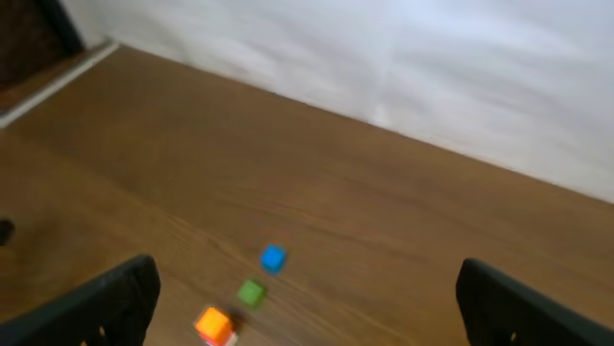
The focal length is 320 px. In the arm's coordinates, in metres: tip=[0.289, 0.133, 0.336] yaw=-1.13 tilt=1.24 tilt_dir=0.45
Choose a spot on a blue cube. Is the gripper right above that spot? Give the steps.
Blue cube: pixel (273, 255)
Where the gripper would land: below the picture
Gap right in the picture ≈ -0.049 m
Gap up in the picture ≈ 0.180 m
Picture right, in the arm's axes = (cos(yaw), sin(yaw)) = (cos(-1.13), sin(-1.13)) = (0.427, -0.904)
Picture up, in the arm's axes = (-sin(yaw), cos(yaw)) = (0.904, 0.427)
Move = gap right * picture right + gap up * picture up = -0.049 * (0.427, -0.904) + 0.180 * (0.904, 0.427) = (0.142, 0.121) m
Goal = tip + move = (0.289, 0.133) + (0.142, 0.121) = (0.431, 0.254) m
Distance to move = sqrt(0.142^2 + 0.121^2) = 0.187 m
Lined up (within 0.02 m)? 0.187 >= 0.02, so no
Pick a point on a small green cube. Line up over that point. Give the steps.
Small green cube: pixel (252, 291)
Where the gripper would land: below the picture
Gap right in the picture ≈ -0.072 m
Gap up in the picture ≈ 0.122 m
Picture right, in the arm's axes = (cos(yaw), sin(yaw)) = (cos(-1.13), sin(-1.13)) = (0.427, -0.904)
Picture up, in the arm's axes = (-sin(yaw), cos(yaw)) = (0.904, 0.427)
Move = gap right * picture right + gap up * picture up = -0.072 * (0.427, -0.904) + 0.122 * (0.904, 0.427) = (0.080, 0.117) m
Goal = tip + move = (0.289, 0.133) + (0.080, 0.117) = (0.369, 0.250) m
Distance to move = sqrt(0.080^2 + 0.117^2) = 0.142 m
Lined up before the move (within 0.02 m)? 0.142 >= 0.02, so no
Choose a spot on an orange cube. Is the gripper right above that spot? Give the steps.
Orange cube: pixel (214, 325)
Where the gripper would land: below the picture
Gap right in the picture ≈ -0.101 m
Gap up in the picture ≈ 0.065 m
Picture right, in the arm's axes = (cos(yaw), sin(yaw)) = (cos(-1.13), sin(-1.13)) = (0.427, -0.904)
Picture up, in the arm's axes = (-sin(yaw), cos(yaw)) = (0.904, 0.427)
Move = gap right * picture right + gap up * picture up = -0.101 * (0.427, -0.904) + 0.065 * (0.904, 0.427) = (0.016, 0.119) m
Goal = tip + move = (0.289, 0.133) + (0.016, 0.119) = (0.305, 0.252) m
Distance to move = sqrt(0.016^2 + 0.119^2) = 0.120 m
Lined up (within 0.02 m)? 0.120 >= 0.02, so no
